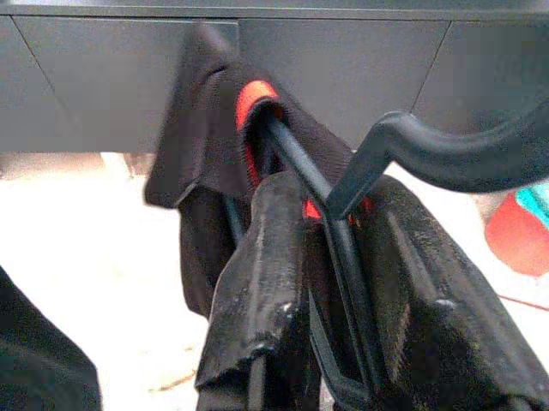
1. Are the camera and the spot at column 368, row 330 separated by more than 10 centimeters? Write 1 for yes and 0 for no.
0
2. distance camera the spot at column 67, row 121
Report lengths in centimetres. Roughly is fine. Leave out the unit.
72
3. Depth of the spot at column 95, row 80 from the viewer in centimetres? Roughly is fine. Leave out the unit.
64
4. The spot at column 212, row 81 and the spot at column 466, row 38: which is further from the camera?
spot at column 466, row 38
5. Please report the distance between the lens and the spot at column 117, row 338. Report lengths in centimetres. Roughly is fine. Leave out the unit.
74
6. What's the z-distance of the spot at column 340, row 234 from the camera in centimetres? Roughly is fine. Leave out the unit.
8
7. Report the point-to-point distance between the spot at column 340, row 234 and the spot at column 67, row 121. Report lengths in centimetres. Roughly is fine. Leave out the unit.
80
